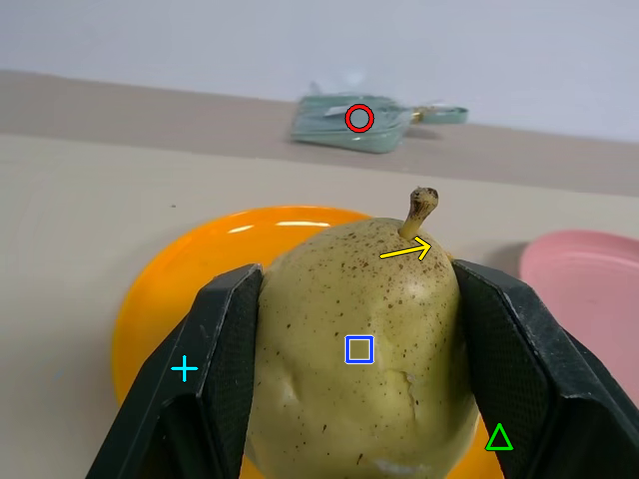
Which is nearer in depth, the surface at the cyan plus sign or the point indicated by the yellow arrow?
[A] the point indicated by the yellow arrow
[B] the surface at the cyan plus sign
B
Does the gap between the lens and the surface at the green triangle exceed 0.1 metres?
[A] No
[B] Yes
A
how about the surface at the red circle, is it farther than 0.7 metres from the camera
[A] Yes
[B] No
B
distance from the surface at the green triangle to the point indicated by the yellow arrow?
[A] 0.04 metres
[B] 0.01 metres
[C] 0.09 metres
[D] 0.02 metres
A
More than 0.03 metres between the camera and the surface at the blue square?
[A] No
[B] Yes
B
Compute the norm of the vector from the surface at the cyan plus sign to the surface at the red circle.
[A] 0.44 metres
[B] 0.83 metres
A
